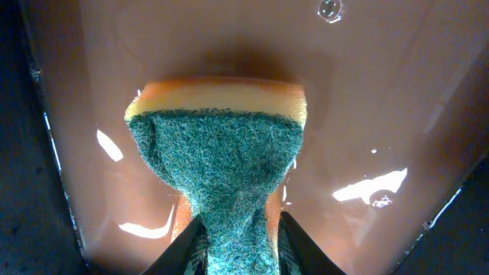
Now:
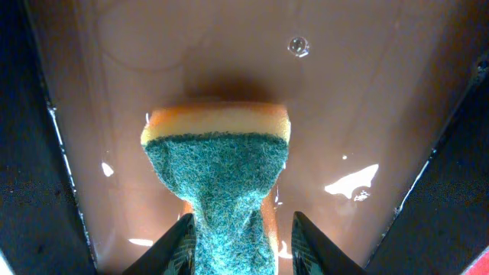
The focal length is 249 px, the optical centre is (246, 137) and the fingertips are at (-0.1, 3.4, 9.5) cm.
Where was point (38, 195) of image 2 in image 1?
[15, 168]
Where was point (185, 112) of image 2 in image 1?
[181, 86]
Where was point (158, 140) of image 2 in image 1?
[144, 116]
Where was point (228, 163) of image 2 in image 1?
[227, 147]
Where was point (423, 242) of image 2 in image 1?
[460, 266]
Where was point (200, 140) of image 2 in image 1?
[194, 117]
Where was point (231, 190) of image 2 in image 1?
[230, 182]
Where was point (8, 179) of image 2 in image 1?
out of view
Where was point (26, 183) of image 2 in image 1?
[1, 154]
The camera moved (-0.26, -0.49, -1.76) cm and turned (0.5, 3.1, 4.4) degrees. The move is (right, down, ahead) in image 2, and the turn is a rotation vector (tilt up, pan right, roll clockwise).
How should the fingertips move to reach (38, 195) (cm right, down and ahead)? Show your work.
Same point in image 1: (15, 168)
Lens distortion: small
Corrected for the turn = (15, 168) rotated by (-0.5, -3.1, -4.4) degrees = (-8, 191)
Parallax in x = -8 - 38 = -46 px
Pixels from centre = -8 - 246 = -254 px
Depth = (focal length · move right - pixels from centre · move ahead) / parallax = (249 · (-0.26) - (-254) · (-1.76)) / (-46) = (-64.74 - 447.04) / (-46) = -511.78 / (-46) = 11.1 cm
Right of the camera = (x - centre x) · depth / focal length = (38 - 246) · 11.1 / 249 = -9.3 cm
Down from the camera = (y - centre y) · depth / focal length = (195 - 137) · 11.1 / 249 = 2.6 cm
Offset = (right, down, depth) - fingertips = (-9.3, 2.6, 11.1) - (-0.1, 3.4, 9.5) = (-9.2, -0.8, 1.6) cm
Between the fingers? no
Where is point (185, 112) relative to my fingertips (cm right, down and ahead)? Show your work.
Same point in image 1: (181, 86)
Lens distortion: small
Corrected for the turn = (181, 86) rotated by (-0.5, -3.1, -4.4) degrees = (163, 93)
Parallax in x = 163 - 185 = -22 px
Pixels from centre = 163 - 246 = -83 px
Depth = (focal length · move right - pixels from centre · move ahead) / parallax = (249 · (-0.26) - (-83) · (-1.76)) / (-22) = (-64.74 - 146.08) / (-22) = -210.82 / (-22) = 9.6 cm
Right of the camera = (x - centre x) · depth / focal length = (185 - 246) · 9.6 / 249 = -2.4 cm
Down from the camera = (y - centre y) · depth / focal length = (112 - 137) · 9.6 / 249 = -1.0 cm
Offset = (right, down, depth) - fingertips = (-2.4, -1.0, 9.6) - (-0.1, 3.4, 9.5) = (-2.3, -4.4, 0.1) cm
Between the fingers? no
